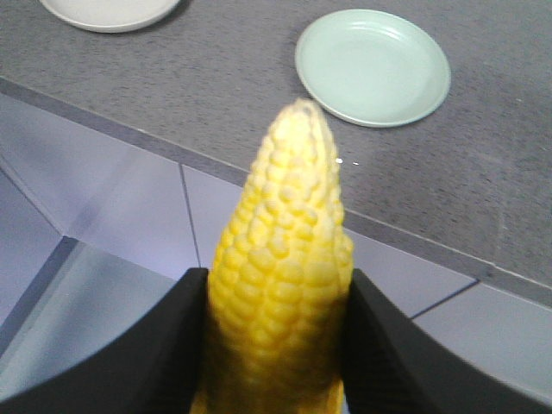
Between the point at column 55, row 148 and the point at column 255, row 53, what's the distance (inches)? approx. 13.4 inches
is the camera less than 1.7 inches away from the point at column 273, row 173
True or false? false
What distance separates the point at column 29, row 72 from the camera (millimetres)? approx. 540 millimetres
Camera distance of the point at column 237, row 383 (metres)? approx. 0.100 metres
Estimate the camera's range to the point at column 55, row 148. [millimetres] approx. 651 millimetres
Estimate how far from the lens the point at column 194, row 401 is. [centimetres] approx. 11.0 centimetres
